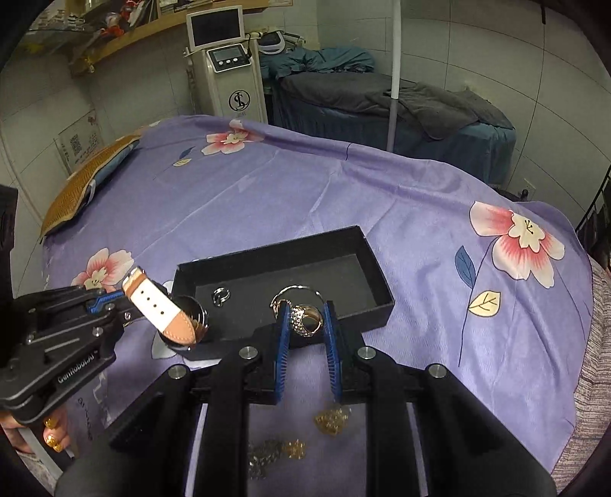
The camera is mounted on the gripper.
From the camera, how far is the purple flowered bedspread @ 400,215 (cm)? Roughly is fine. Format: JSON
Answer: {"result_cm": 29}
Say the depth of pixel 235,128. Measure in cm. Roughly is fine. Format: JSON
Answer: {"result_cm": 52}
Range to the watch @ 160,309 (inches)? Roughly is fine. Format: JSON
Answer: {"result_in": 4}
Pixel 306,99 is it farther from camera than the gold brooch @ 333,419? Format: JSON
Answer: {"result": true}
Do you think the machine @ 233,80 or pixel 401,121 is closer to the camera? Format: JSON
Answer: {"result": "pixel 401,121"}
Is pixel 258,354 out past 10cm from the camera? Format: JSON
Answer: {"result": false}
